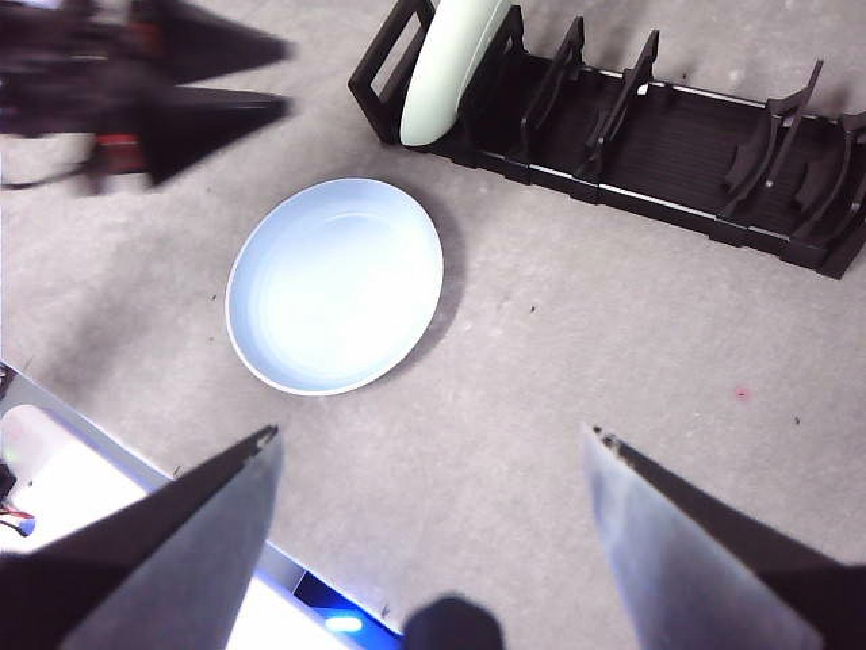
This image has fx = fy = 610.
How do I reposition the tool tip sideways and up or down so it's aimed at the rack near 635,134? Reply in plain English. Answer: You point straight at the rack after moving 15.7 centimetres right and 3.5 centimetres up.
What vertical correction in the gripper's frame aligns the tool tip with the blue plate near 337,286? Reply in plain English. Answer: For the arm to point straight at the blue plate near 337,286, its up/down shift in the tool frame is 9.2 centimetres down.
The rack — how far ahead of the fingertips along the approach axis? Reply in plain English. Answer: Ignoring sideways offset, the rack is ahead of the fingertips along the approach axis by 40.7 centimetres.
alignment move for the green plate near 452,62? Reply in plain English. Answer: Before approaching the green plate near 452,62, the arm must first move 0.7 centimetres right and 8.7 centimetres up.
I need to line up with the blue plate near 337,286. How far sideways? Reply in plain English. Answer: Relative to the jaws, the side-to-side position of the blue plate near 337,286 is 9.3 centimetres left.
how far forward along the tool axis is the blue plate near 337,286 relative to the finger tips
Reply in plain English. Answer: Projected onto the approach axis, the distance from the fingertips to the blue plate near 337,286 comes to 39.8 centimetres.
